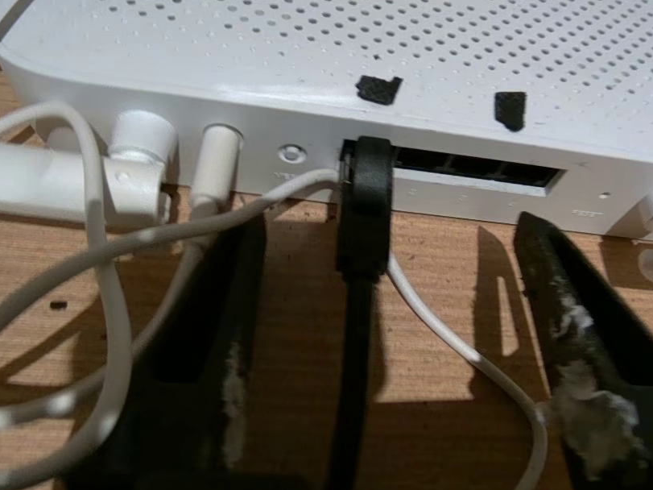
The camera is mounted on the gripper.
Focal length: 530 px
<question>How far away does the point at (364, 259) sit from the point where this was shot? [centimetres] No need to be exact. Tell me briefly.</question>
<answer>Close to 11 centimetres.</answer>
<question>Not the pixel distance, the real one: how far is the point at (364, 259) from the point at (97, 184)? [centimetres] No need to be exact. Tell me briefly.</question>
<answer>Approximately 5 centimetres.</answer>
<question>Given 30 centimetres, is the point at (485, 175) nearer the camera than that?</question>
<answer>Yes</answer>
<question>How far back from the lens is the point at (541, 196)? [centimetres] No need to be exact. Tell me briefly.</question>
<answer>13 centimetres from the camera.</answer>
